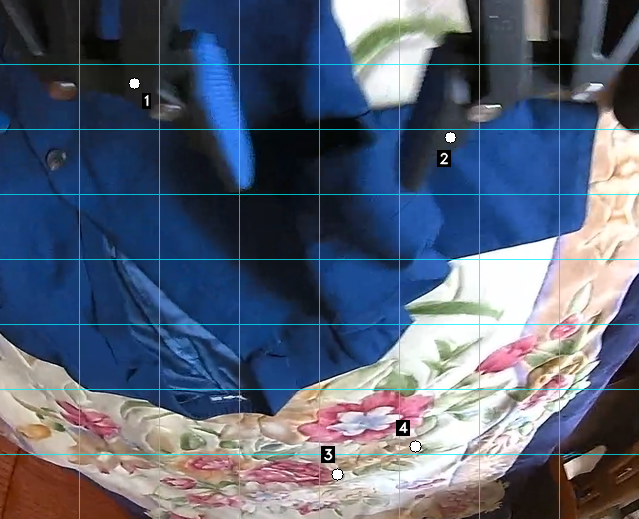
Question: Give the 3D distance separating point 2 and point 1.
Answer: Around 0.07 metres

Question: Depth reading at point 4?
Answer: Around 0.61 metres

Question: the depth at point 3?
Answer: Around 0.71 metres

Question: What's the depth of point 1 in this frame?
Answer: Around 0.06 metres

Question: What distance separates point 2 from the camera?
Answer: Around 0.08 metres

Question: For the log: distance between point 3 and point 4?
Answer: Around 0.22 metres

